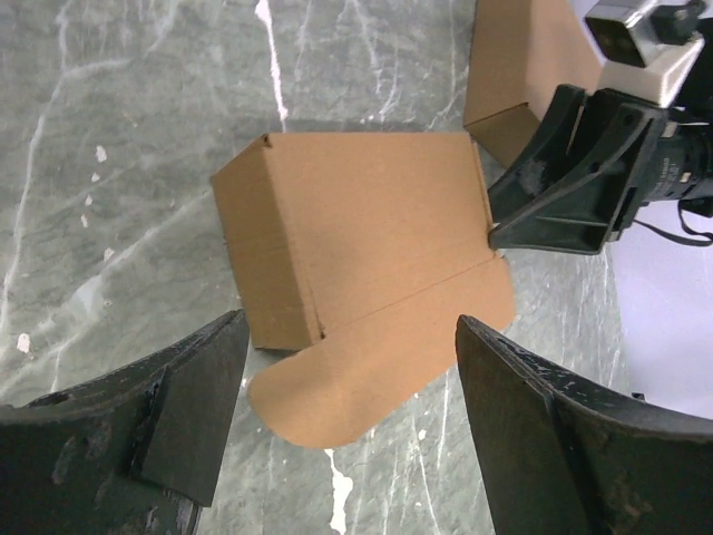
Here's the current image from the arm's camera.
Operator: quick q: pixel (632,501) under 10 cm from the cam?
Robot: yes
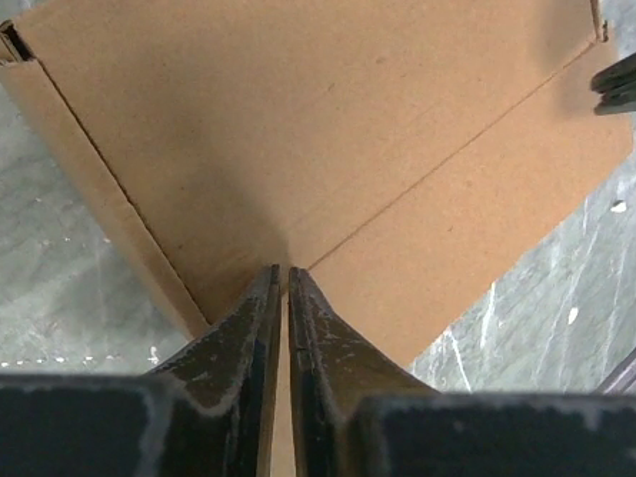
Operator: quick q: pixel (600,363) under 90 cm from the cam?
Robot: yes
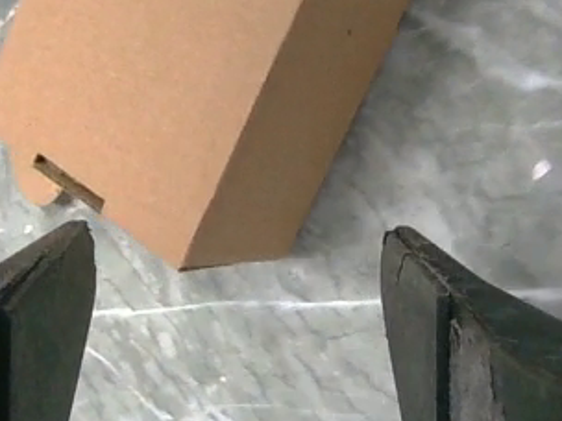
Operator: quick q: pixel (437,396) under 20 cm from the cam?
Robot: yes
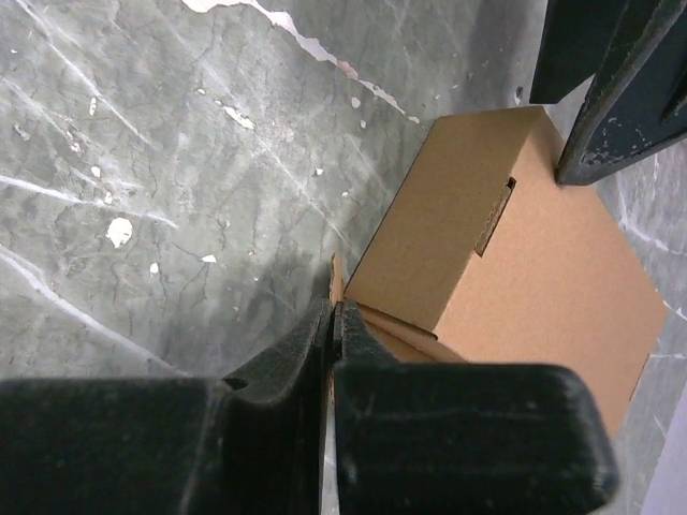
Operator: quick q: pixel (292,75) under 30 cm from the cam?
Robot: yes
